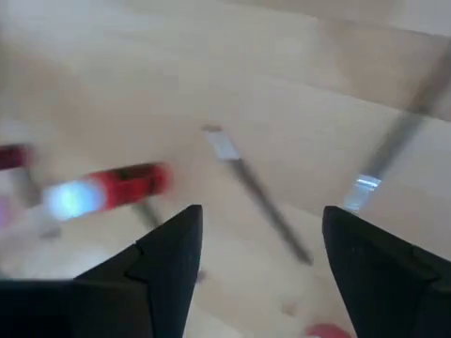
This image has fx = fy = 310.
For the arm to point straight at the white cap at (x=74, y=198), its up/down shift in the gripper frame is 4.4 cm down.
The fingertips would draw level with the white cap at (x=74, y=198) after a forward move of 10.3 cm.
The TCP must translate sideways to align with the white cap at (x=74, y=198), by 12.9 cm to the left.
